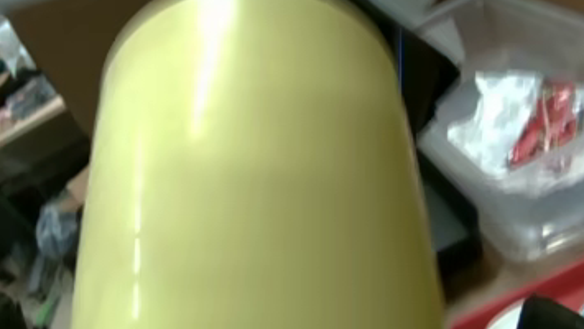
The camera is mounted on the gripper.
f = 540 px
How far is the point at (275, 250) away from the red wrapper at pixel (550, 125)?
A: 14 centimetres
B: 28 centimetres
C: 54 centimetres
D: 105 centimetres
C
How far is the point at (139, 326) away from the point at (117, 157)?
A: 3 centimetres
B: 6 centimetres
A
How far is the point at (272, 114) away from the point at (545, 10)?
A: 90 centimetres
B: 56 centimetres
B
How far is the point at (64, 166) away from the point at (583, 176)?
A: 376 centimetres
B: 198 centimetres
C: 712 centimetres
B
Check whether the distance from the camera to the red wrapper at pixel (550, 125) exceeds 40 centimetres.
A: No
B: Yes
B
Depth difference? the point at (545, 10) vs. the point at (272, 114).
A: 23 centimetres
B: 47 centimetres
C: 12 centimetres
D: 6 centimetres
B
